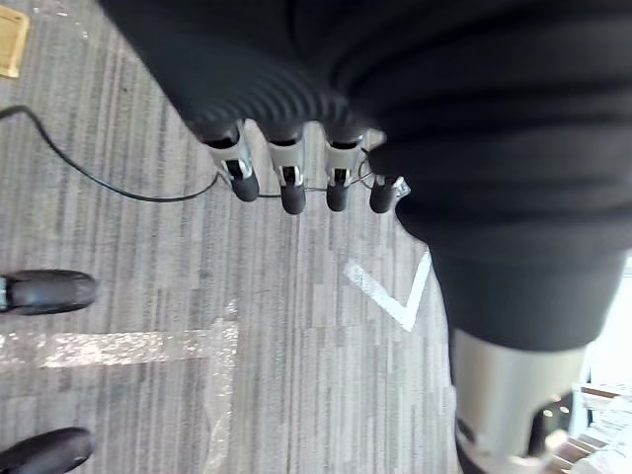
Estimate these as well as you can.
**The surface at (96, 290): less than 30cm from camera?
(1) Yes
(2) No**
(2) No

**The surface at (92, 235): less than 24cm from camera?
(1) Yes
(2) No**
(2) No

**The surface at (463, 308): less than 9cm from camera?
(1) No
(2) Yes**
(2) Yes

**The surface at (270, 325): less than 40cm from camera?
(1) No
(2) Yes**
(1) No

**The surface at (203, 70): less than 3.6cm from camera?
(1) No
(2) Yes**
(1) No

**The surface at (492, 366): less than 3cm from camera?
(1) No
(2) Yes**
(1) No

